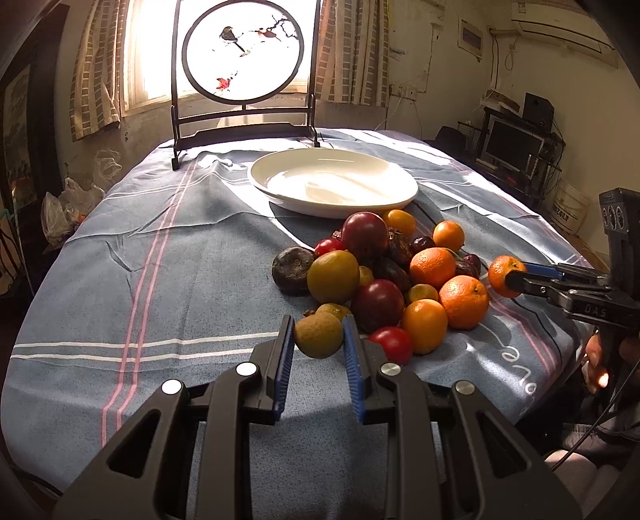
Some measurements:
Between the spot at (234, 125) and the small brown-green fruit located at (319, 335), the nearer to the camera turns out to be the small brown-green fruit located at (319, 335).
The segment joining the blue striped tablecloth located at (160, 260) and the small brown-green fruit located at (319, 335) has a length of 20.5 cm.
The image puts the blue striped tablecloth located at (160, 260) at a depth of 22.2 cm.
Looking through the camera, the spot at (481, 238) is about 28.1 cm away.
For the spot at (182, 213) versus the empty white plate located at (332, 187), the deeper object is the empty white plate located at (332, 187).
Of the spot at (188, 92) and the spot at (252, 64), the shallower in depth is the spot at (252, 64).
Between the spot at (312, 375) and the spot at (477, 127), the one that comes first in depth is the spot at (312, 375).
